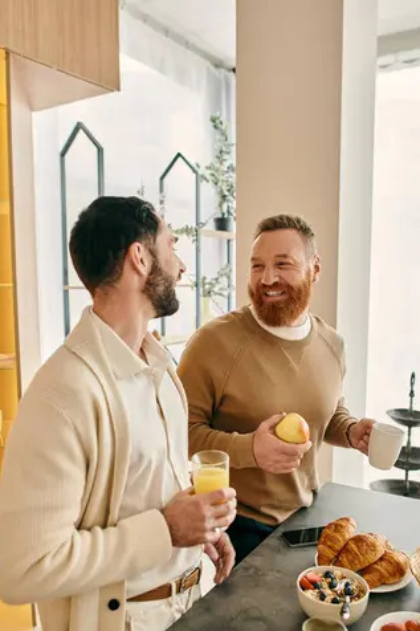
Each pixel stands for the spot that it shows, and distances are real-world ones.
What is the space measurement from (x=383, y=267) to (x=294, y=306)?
2419mm

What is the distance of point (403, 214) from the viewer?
4.03 metres

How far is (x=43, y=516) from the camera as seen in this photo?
3.40 ft

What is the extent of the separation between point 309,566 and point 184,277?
2923 millimetres

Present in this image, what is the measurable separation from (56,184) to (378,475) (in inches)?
119

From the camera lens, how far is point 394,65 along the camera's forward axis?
390 cm

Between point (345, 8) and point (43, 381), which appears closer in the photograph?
point (43, 381)

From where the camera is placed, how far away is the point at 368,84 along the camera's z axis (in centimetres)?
285

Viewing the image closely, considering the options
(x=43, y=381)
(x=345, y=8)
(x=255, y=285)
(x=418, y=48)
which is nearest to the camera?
(x=43, y=381)

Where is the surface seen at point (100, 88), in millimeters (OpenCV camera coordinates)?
(-454, -934, 2372)

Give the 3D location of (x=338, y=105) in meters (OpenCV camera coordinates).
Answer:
(0.59, -0.97, 2.65)

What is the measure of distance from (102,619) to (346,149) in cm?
229

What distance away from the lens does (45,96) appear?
2450 millimetres

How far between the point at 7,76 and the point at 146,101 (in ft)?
5.84

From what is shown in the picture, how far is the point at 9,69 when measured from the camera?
2.12m

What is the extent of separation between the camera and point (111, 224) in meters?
1.33

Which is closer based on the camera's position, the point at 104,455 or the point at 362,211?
the point at 104,455

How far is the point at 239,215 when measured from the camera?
297 centimetres

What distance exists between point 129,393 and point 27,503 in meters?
0.34

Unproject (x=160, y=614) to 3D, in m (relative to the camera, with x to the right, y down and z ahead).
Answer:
(-0.11, 0.70, 1.28)

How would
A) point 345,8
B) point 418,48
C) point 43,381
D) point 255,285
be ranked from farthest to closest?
1. point 418,48
2. point 345,8
3. point 255,285
4. point 43,381

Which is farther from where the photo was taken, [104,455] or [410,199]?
[410,199]

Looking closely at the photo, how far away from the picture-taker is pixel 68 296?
3316 mm
